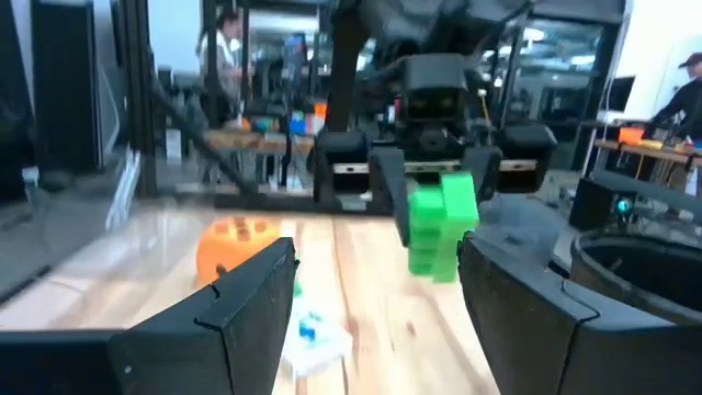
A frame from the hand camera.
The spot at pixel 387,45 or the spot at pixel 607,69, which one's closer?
The spot at pixel 387,45.
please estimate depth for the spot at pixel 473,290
9 centimeters.
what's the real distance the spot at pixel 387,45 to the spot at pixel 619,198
344 centimeters.
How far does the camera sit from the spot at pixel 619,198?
299 centimeters.
